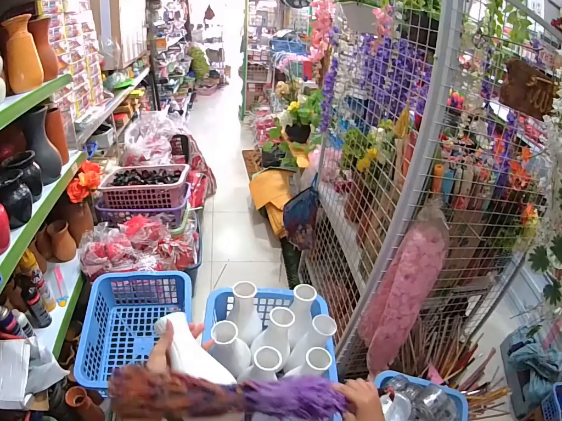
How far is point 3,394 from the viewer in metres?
0.50

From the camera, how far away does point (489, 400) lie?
3.055 feet

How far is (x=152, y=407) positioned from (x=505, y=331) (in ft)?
8.35

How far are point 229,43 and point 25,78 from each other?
19.978ft

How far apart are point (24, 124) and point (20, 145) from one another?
0.277ft

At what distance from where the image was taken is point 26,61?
2.503 ft

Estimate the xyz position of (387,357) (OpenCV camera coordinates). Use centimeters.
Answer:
(40.5, 50.2, 108.4)

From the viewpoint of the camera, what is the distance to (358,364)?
143.6cm

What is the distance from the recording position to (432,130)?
0.79 m

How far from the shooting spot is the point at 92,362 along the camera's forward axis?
74.7 centimetres

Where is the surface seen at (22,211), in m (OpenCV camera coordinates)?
(-0.735, -0.016, 0.759)

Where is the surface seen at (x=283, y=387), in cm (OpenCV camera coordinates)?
(1.4, 25.3, 43.9)

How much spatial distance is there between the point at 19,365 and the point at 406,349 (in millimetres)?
1336

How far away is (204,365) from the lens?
46.2 cm

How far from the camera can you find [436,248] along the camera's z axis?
88.3 centimetres

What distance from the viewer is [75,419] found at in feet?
3.15

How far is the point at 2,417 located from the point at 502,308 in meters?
2.80
